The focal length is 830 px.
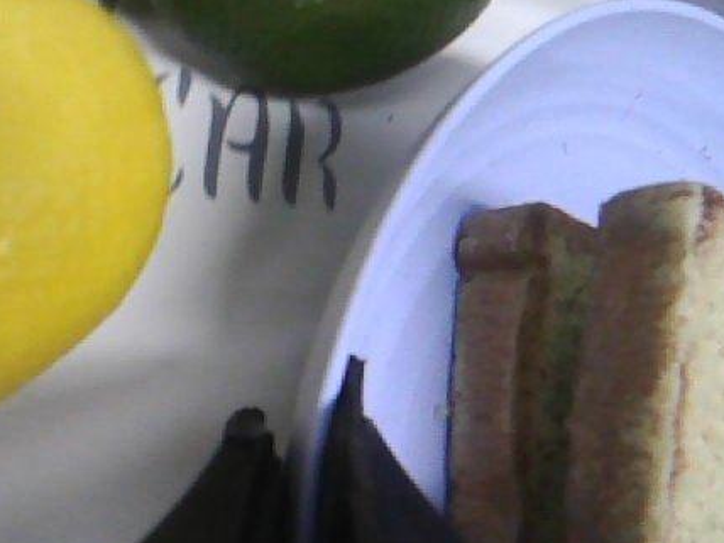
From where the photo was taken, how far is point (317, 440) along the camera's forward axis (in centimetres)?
11.4

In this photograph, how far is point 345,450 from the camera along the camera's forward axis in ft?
0.344

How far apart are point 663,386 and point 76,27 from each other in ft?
0.343

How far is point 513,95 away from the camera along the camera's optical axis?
0.176 meters

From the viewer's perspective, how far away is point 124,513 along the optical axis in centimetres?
15.1

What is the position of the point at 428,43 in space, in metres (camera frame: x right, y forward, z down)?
(0.014, 0.173, -0.047)

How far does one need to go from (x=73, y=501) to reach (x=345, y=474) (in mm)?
68

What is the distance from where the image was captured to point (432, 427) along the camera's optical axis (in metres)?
0.166

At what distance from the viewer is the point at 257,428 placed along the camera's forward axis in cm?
11.5

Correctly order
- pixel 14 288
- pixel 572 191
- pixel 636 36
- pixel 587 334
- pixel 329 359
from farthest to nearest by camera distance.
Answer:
pixel 572 191, pixel 636 36, pixel 587 334, pixel 329 359, pixel 14 288

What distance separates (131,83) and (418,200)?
6.7 cm

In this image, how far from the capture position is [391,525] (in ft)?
0.284

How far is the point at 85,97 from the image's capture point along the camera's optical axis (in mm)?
107

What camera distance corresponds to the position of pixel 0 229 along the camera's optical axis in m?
0.095

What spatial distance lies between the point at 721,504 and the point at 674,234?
46 mm

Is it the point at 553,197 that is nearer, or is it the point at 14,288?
the point at 14,288

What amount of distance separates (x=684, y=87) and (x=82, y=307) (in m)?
0.157

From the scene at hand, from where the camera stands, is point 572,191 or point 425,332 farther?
point 572,191

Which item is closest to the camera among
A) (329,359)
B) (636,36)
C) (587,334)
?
(329,359)

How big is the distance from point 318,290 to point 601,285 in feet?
0.225

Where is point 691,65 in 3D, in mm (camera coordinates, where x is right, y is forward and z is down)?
(75, 198, -47)

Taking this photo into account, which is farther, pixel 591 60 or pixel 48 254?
pixel 591 60

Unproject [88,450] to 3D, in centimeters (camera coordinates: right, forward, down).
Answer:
(-5.0, 15.0, 3.3)
